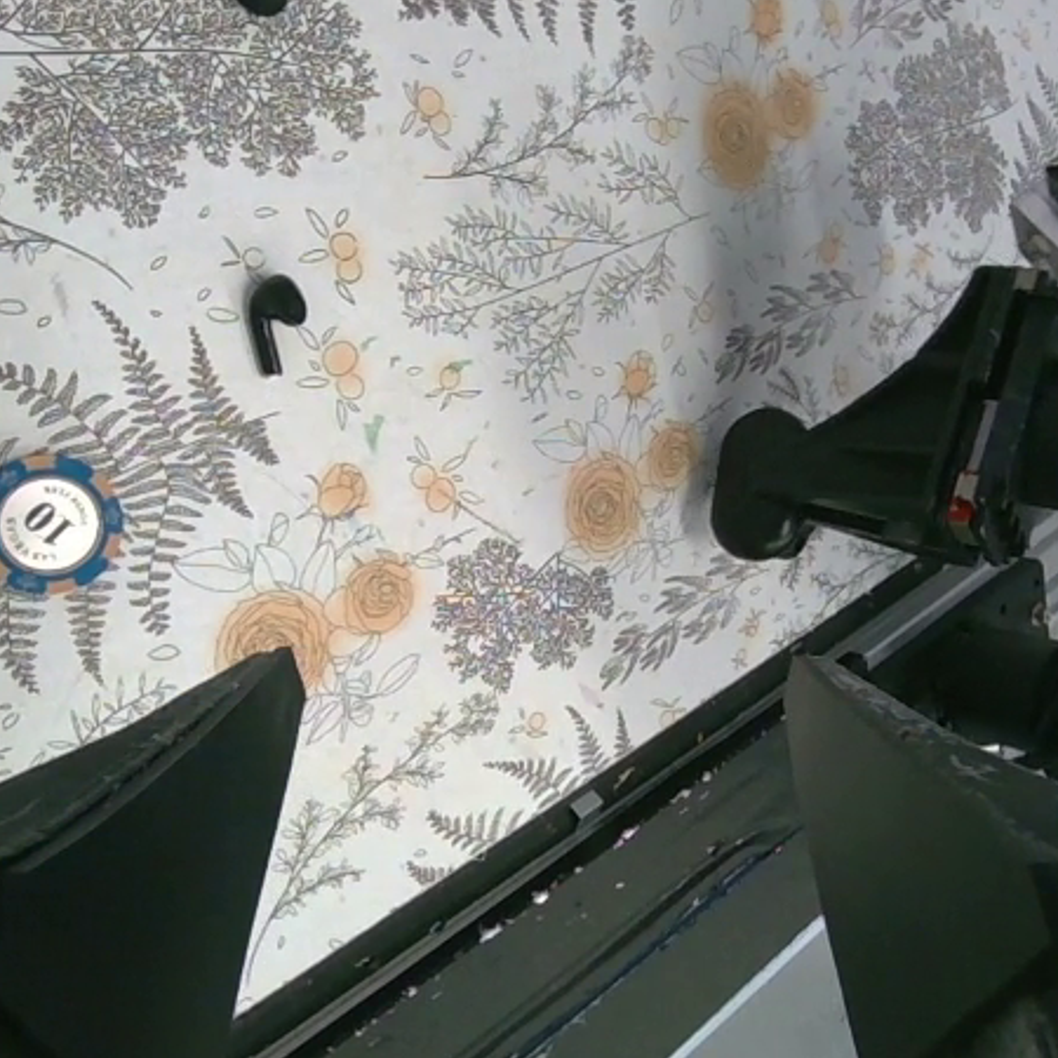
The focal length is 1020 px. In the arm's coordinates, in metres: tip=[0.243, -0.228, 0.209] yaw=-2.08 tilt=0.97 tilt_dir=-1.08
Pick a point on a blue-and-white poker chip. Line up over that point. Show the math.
Blue-and-white poker chip: at (45, 530)
Spot straight below the gripper: (140, 555)
Error right in the image ≈ -0.026 m
Error up in the image ≈ 0.010 m
Image right, in the arm's axes = (cos(yaw), sin(yaw)) = (cos(-2.08), sin(-2.08)) = (-0.487, -0.873)
Image up, in the arm's axes = (-sin(yaw), cos(yaw)) = (0.873, -0.487)
Move = error right × image right + error up × image up = -0.026 × (-0.487, -0.873) + 0.010 × (0.873, -0.487) = (0.021, 0.018) m
Target = tip + move = (0.243, -0.228) + (0.021, 0.018) = (0.264, -0.210) m
Distance to move = √(0.021² + 0.018²) = 0.028 m
Lined up before the move (within 0.02 m)? 0.028 ≥ 0.02, so no
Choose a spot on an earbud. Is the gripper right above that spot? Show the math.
Earbud: at (273, 302)
Spot straight below the gripper: (140, 555)
Error right in the image ≈ 0.040 m
Error up in the image ≈ 0.077 m
Image right, in the arm's axes = (cos(yaw), sin(yaw)) = (cos(-2.08), sin(-2.08)) = (-0.487, -0.873)
Image up, in the arm's axes = (-sin(yaw), cos(yaw)) = (0.873, -0.487)
Move = error right × image right + error up × image up = 0.040 × (-0.487, -0.873) + 0.077 × (0.873, -0.487) = (0.048, -0.072) m
Target = tip + move = (0.243, -0.228) + (0.048, -0.072) = (0.291, -0.300) m
Distance to move = √(0.048² + (-0.072)²) = 0.087 m
Lined up (within 0.02 m)? 0.087 ≥ 0.02, so no
